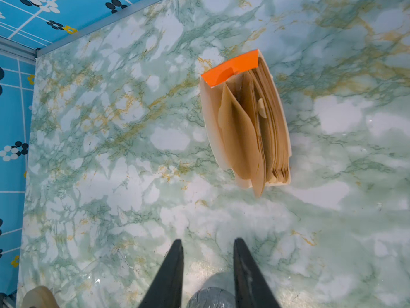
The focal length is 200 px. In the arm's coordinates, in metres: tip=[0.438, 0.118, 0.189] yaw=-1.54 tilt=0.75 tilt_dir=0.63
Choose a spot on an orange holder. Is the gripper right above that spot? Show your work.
Orange holder: pixel (231, 69)
Going straight down, the gripper lands at: (270, 197)
Offset right in the picture ≈ -0.008 m
Offset up in the picture ≈ 0.114 m
Picture right, in the arm's axes = (cos(yaw), sin(yaw)) = (cos(-1.54), sin(-1.54)) = (0.031, -1.000)
Picture up, in the arm's axes = (-sin(yaw), cos(yaw)) = (1.000, 0.031)
Move = offset right × picture right + offset up × picture up = -0.008 × (0.031, -1.000) + 0.114 × (1.000, 0.031) = (0.114, 0.012) m
New position = tip + move = (0.438, 0.118) + (0.114, 0.012) = (0.552, 0.130) m
Length of the move = √(0.114² + 0.012²) = 0.115 m
Lined up (within 0.02 m)? 0.115 ≥ 0.02, so no
